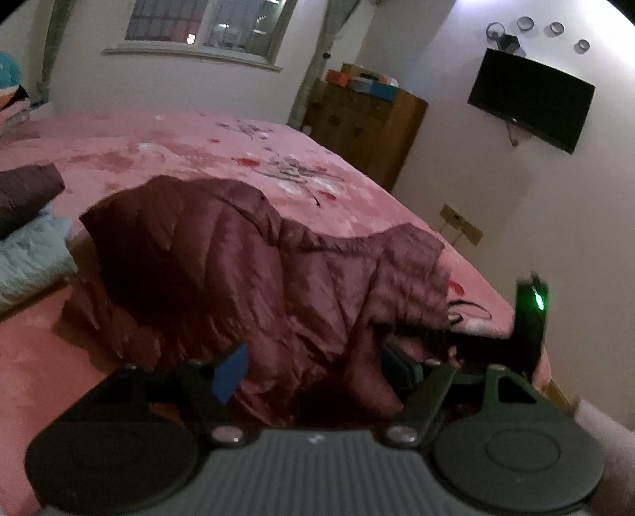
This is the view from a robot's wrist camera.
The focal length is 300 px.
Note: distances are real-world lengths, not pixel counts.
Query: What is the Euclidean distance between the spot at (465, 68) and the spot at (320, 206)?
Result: About 1.64 metres
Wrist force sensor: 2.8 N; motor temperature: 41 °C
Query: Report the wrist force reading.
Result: 2.8 N
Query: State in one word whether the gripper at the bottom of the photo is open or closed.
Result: Open
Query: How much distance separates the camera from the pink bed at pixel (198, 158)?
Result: About 0.70 metres
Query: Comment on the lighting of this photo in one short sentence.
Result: The room is rather dim, with a brighter patch on the wall at the upper right.
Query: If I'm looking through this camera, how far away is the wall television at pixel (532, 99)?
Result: About 0.97 metres
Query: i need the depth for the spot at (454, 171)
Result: About 1.56 metres
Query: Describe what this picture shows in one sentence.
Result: A gripper reaches over a bed with a pink patterned cover and a dark red quilted garment on it, in a room with a wooden cabinet, a window and a wall-mounted television.
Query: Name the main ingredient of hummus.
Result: Chickpeas
